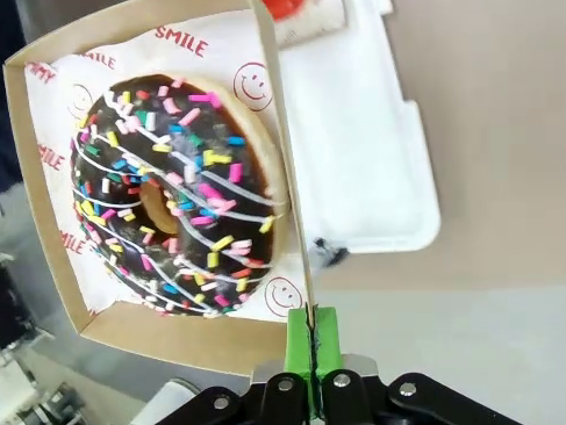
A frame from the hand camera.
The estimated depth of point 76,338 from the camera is 146 inches.
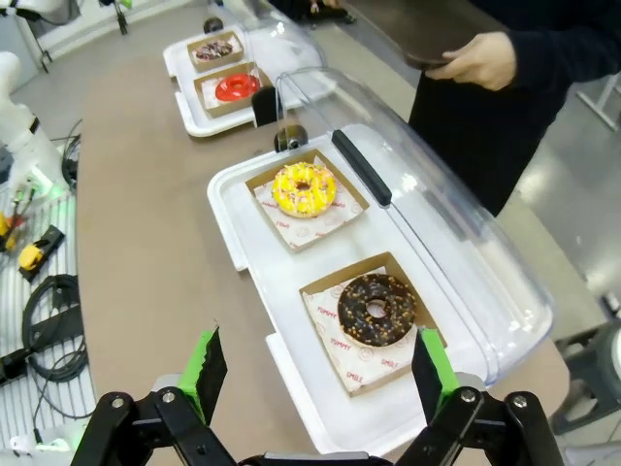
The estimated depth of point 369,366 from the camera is 15 inches.
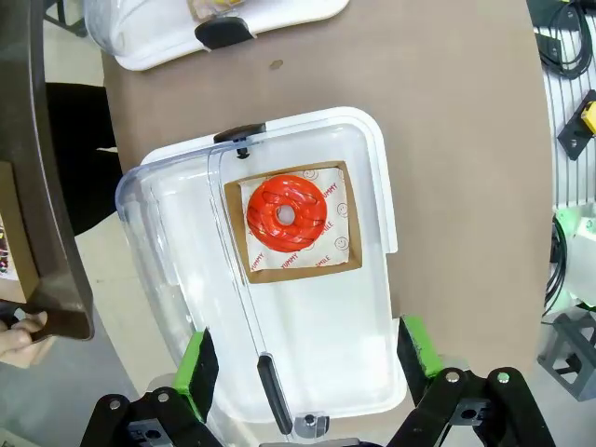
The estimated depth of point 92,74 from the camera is 48 inches.
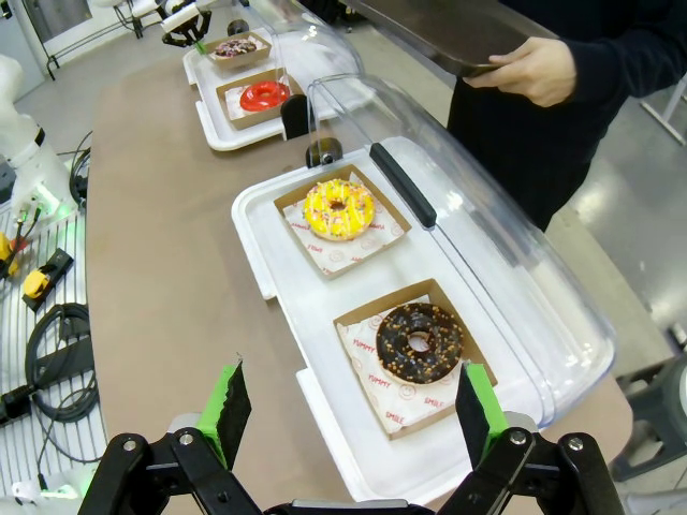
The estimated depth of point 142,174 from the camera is 24 inches.
